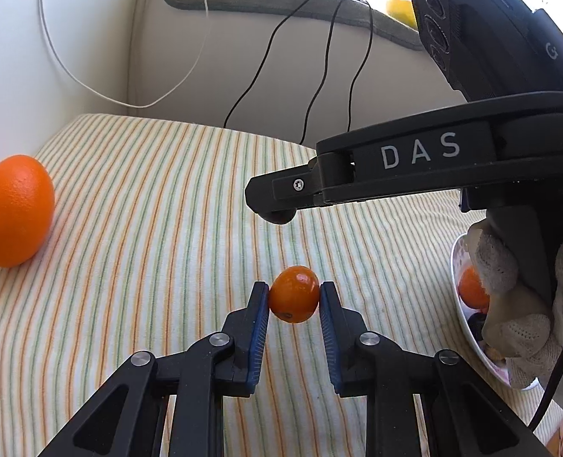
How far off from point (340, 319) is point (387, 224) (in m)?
0.17

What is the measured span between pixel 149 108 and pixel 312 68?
10.53 inches

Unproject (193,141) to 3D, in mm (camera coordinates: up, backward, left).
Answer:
(83, -234, 85)

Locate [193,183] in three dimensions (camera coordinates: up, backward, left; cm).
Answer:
(3.5, -19.9, 7.0)

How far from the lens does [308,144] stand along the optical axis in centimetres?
44.2

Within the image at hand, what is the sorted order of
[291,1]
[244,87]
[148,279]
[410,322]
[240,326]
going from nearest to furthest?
1. [240,326]
2. [148,279]
3. [410,322]
4. [291,1]
5. [244,87]

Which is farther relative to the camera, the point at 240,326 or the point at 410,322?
the point at 410,322

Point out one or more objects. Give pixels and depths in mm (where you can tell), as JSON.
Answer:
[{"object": "bowl", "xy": [459, 305]}, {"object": "small orange fruit", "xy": [294, 299], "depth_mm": 117}]

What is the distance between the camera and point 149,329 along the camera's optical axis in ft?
0.40

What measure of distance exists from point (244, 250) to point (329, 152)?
119 mm

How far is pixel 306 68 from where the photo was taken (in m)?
0.34

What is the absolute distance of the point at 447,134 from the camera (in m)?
0.05

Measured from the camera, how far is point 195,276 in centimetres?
15.3

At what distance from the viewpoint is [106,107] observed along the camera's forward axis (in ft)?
0.94

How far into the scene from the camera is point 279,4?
0.870 ft

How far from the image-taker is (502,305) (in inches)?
2.80

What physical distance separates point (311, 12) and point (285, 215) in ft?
1.05

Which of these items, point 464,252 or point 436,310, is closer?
point 436,310
